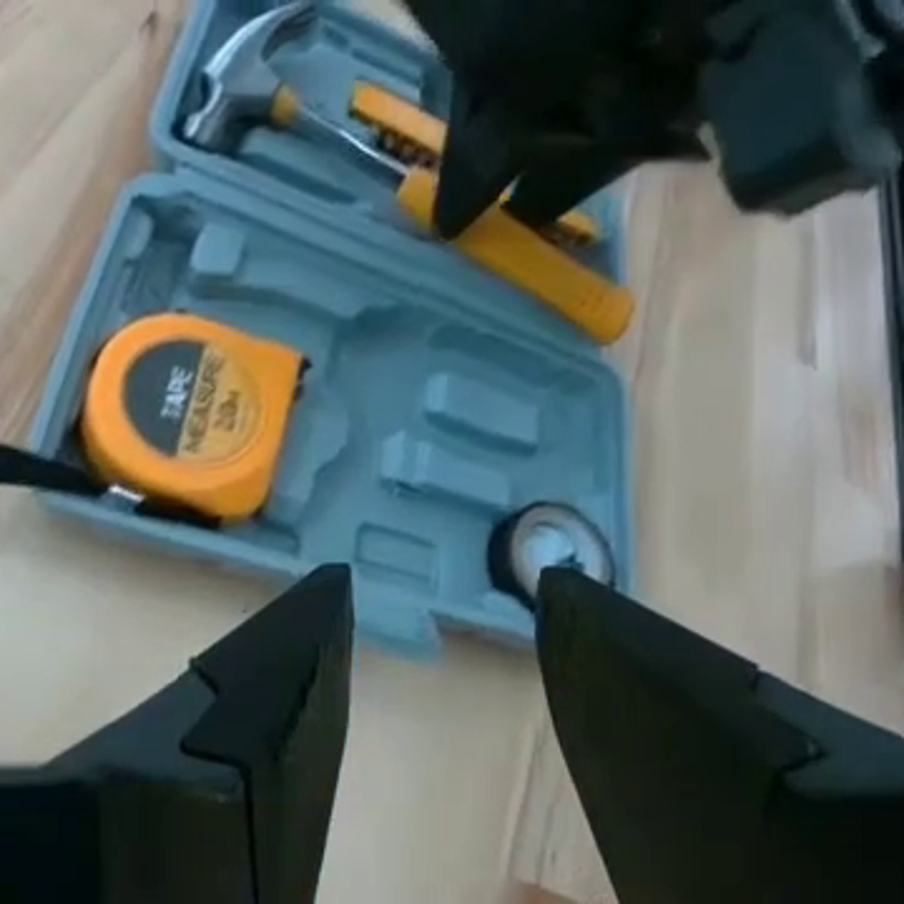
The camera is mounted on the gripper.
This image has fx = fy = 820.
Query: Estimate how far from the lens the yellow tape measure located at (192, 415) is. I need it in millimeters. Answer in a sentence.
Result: The camera depth at the yellow tape measure located at (192, 415) is 238mm.
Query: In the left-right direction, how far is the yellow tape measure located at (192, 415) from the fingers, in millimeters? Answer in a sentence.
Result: The left/right displacement of the yellow tape measure located at (192, 415) relative to the tool tip is 67mm to the left.
